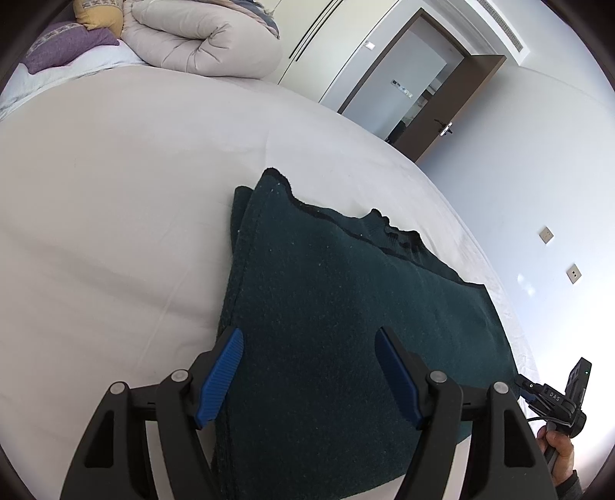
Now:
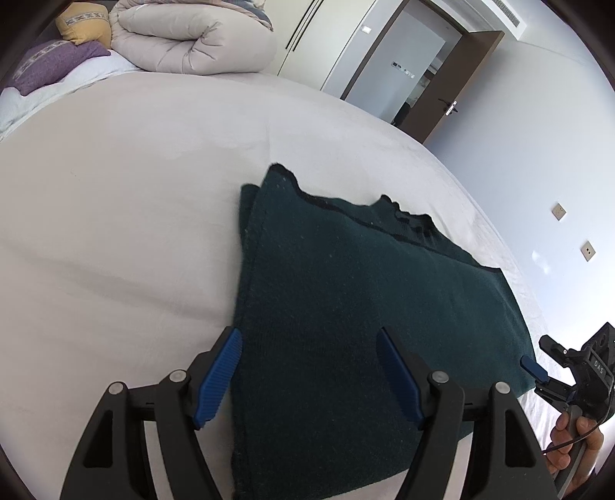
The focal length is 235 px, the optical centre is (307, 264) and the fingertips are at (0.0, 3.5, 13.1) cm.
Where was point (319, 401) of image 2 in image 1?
[302, 407]
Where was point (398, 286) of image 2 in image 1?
[383, 298]
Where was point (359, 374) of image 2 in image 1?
[342, 382]
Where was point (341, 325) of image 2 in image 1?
[325, 332]
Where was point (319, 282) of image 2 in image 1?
[306, 288]
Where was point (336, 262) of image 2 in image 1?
[324, 271]
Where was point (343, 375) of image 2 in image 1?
[326, 383]
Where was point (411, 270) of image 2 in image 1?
[396, 283]
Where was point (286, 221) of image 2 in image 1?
[277, 226]
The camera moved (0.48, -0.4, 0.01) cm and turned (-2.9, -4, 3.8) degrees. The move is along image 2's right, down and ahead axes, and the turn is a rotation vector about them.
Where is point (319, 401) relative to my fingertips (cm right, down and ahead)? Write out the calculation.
Match in image 1: (302, 407)
Lens distortion: too large to triangulate
Depth by eye ≈ 12.3 cm
Right of the camera ≈ 0.7 cm
Down from the camera ≈ 8.1 cm
From the fingertips = (right, down, depth) − fingertips = (0.7, 8.1, 12.3) − (0.0, 3.5, 13.1) = (0.7, 4.6, -0.8) cm
Would the fingertips close on that exact spot? no
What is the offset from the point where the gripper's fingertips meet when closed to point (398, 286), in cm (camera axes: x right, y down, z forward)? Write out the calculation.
Match in image 1: (383, 298)
Lens distortion: small
Corrected for the turn = (383, 298) rotated by (2.9, 4, -3.8) degrees = (403, 281)
Parallax in x = 403 − 398 = 5 px, too small to triangulate
Depth by eye ≈ 21.3 cm
Right of the camera ≈ 8.7 cm
Down from the camera ≈ 2.1 cm
From the fingertips = (right, down, depth) − fingertips = (8.7, 2.1, 21.3) − (0.0, 3.5, 13.1) = (8.7, -1.4, 8.2) cm
Would the fingertips close on that exact spot? no
